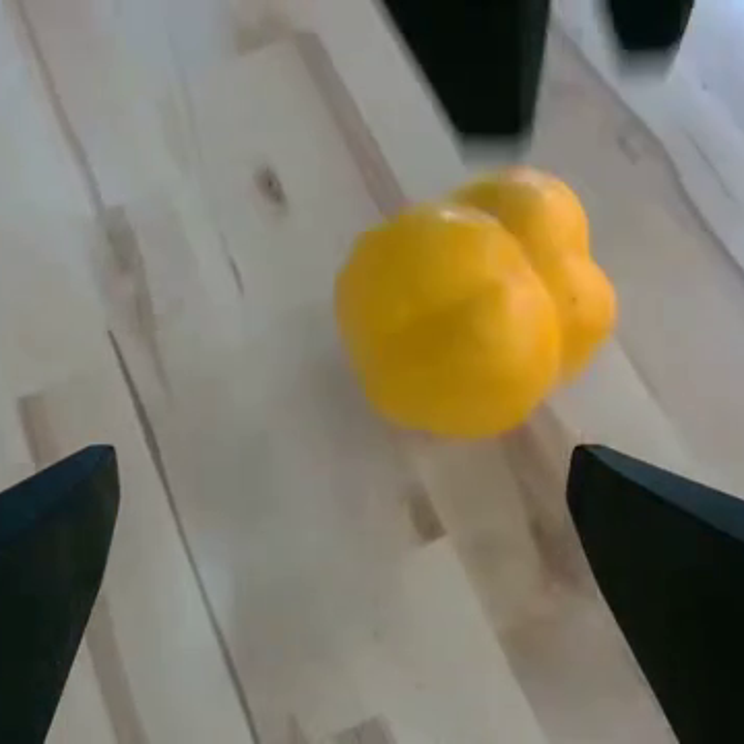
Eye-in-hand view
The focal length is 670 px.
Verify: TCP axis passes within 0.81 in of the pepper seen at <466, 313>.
no

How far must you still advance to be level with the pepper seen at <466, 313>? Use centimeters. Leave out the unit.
7.3

